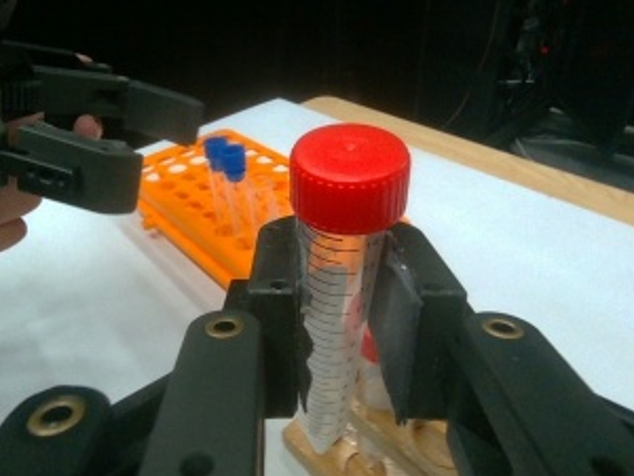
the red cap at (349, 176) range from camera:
6.5 centimeters
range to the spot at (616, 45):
156.7 centimeters
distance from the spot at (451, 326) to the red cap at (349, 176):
2.9 centimeters
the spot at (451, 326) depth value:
7.3 centimeters
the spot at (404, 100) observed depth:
167.3 centimeters
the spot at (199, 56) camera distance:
125.8 centimeters
